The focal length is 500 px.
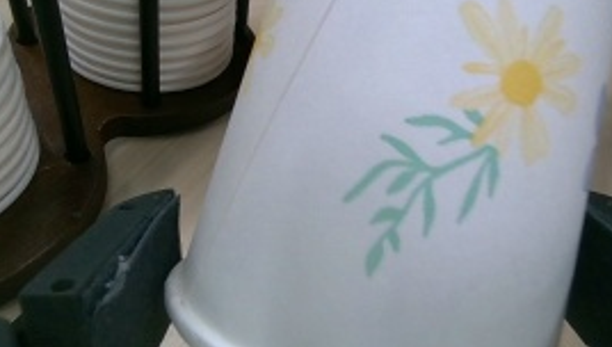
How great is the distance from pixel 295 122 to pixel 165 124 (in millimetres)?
143

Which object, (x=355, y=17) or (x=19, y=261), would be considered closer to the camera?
(x=355, y=17)

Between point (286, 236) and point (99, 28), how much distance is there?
147 millimetres

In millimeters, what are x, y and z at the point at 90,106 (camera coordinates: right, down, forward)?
(-82, -26, 191)

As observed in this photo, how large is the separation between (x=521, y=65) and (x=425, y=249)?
0.027 metres

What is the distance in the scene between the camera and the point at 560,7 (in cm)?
6.4

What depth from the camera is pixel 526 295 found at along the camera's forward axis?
68 mm

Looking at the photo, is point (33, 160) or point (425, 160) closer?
point (425, 160)

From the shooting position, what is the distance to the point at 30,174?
16.1cm

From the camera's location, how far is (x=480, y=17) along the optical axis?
62 millimetres

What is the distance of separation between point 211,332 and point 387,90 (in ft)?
0.143

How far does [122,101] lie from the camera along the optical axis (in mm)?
197

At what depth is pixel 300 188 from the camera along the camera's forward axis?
6.7cm

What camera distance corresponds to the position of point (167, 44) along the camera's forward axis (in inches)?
7.36

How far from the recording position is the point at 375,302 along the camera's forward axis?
0.065 metres

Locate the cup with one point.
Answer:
(405,195)

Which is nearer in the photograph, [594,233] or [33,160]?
[594,233]

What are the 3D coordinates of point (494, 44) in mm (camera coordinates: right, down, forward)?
(24, -16, 63)
